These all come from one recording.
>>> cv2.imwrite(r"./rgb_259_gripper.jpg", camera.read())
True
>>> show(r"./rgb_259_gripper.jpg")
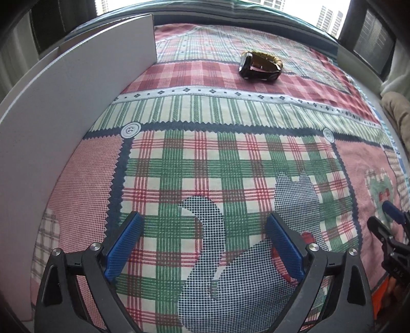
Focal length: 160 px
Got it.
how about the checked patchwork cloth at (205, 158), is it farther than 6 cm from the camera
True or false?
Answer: True.
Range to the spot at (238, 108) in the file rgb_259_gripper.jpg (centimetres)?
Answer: Roughly 17.2 cm.
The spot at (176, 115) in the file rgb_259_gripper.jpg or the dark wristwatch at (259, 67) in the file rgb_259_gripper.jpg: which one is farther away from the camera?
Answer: The dark wristwatch at (259, 67) in the file rgb_259_gripper.jpg.
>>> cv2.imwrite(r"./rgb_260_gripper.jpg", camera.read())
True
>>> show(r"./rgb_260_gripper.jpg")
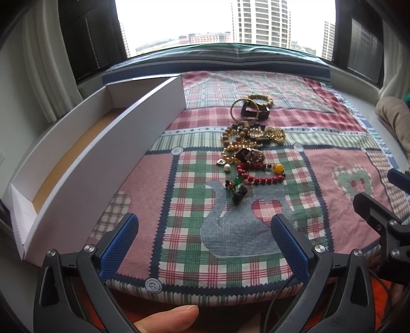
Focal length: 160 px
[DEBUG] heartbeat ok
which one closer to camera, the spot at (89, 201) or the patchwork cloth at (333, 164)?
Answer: The spot at (89, 201).
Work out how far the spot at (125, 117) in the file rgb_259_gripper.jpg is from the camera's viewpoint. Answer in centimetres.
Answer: Roughly 15.9 cm.
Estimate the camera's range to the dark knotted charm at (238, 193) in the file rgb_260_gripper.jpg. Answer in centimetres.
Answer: Roughly 21.5 cm.
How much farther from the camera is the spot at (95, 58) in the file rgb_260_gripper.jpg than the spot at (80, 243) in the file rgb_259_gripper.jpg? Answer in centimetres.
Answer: 52.3 cm.
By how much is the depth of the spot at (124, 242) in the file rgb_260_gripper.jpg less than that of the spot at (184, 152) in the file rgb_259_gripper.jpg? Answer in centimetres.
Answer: 5.7 cm.
